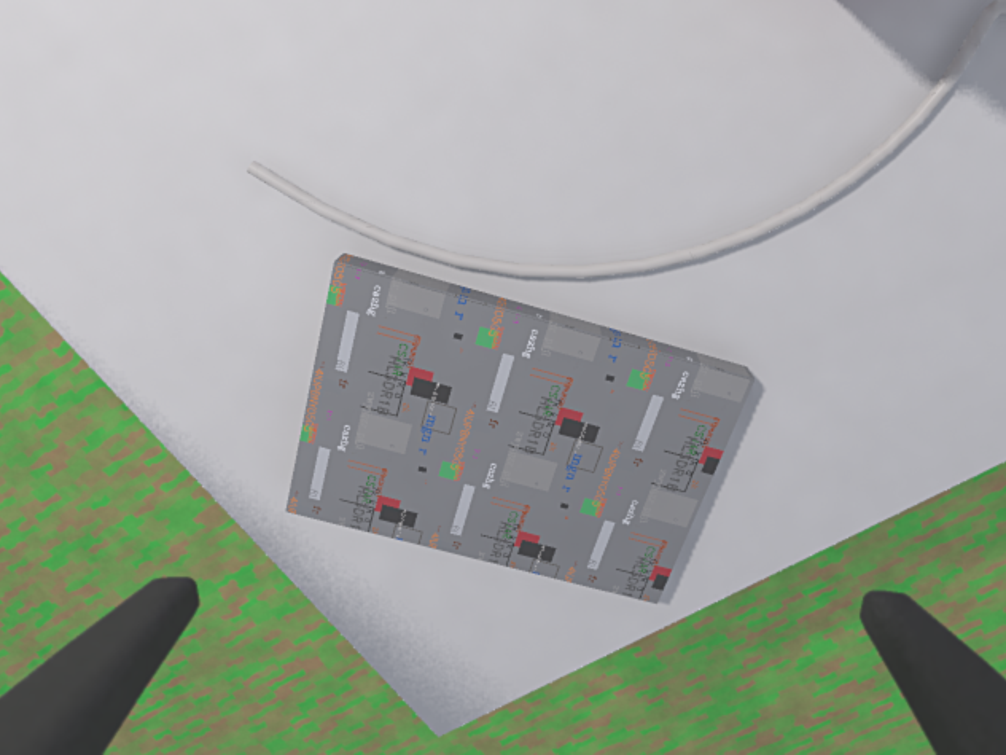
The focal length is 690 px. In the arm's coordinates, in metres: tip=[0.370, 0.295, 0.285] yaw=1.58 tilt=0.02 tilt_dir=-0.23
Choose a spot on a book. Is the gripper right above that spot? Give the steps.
Book: pixel (508, 430)
Going straight down, the gripper lands at: (546, 242)
Offset right in the image ≈ -0.018 m
Offset up in the image ≈ -0.095 m
Image right, in the arm's axes = (cos(yaw), sin(yaw)) = (cos(1.58), sin(1.58)) = (-0.009, 1.000)
Image up, in the arm's axes = (-sin(yaw), cos(yaw)) = (-1.000, -0.009)
Move = offset right × image right + offset up × image up = -0.018 × (-0.009, 1.000) + (-0.095) × (-1.000, -0.009) = (0.095, -0.017) m
New position = tip + move = (0.370, 0.295) + (0.095, -0.017) = (0.465, 0.278) m
Distance to move = √(0.095² + (-0.017)²) = 0.097 m
Lined up (within 0.02 m)? 0.097 ≥ 0.02, so no
